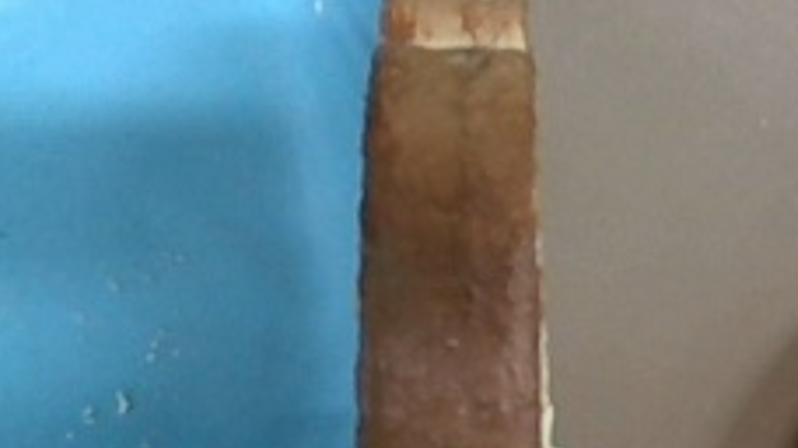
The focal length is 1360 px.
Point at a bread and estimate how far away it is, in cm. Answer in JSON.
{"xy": [453, 390], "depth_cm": 12.9}
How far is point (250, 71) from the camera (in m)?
0.269
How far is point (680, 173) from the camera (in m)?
0.349
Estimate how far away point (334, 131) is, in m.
0.279
